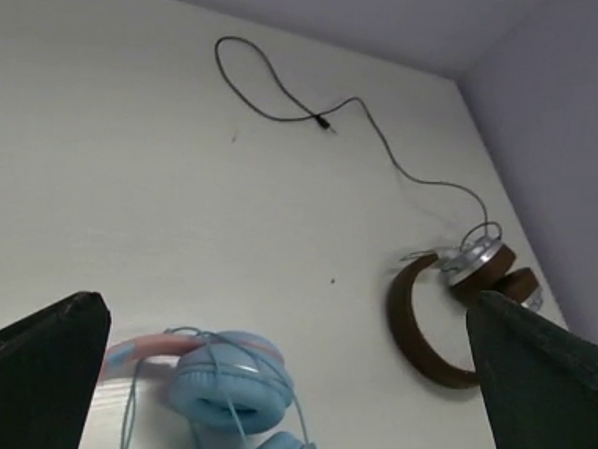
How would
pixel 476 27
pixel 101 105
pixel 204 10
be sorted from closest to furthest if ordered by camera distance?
1. pixel 101 105
2. pixel 204 10
3. pixel 476 27

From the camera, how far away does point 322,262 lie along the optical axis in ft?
2.02

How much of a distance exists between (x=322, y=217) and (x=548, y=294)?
0.37m

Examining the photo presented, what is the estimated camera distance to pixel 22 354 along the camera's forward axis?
10.9cm

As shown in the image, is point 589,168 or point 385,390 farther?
point 589,168

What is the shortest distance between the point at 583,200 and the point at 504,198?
10.7 centimetres

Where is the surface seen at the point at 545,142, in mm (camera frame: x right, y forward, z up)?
(349, 863, 116)

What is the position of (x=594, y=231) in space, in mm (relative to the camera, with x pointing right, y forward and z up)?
(389, 800, -9)

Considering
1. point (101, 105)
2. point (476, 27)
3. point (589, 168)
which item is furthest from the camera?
point (476, 27)

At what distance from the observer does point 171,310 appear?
497mm

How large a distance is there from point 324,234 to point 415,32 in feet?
1.27

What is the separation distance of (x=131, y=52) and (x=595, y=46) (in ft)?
1.97

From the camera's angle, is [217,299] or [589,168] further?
[589,168]

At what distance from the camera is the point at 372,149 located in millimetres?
762

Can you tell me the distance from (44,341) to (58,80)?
1.600ft

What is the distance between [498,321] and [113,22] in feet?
1.94

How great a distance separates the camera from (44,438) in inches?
4.62

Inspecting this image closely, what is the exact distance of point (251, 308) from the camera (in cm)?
54.1

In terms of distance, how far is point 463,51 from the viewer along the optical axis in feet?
3.06

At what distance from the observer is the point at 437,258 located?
66.0 cm

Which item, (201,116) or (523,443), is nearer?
(523,443)

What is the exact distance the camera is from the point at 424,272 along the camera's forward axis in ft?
2.27

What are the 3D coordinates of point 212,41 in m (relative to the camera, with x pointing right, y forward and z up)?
(-0.097, 0.698, 0.206)
